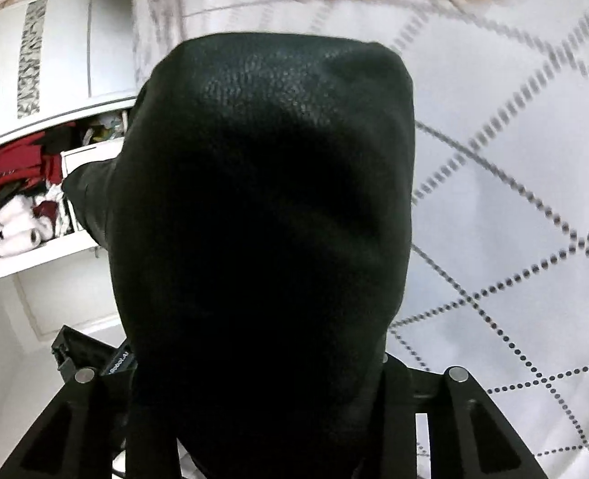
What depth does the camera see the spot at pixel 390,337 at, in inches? 10.2 in.
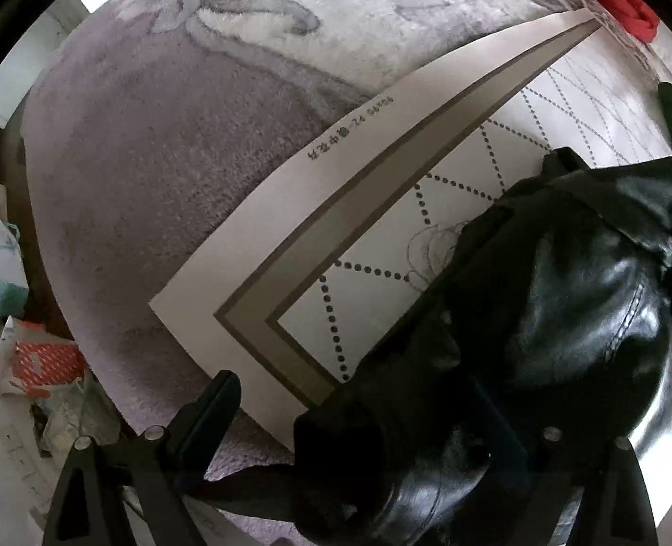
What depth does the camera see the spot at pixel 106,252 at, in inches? 5.3 in.
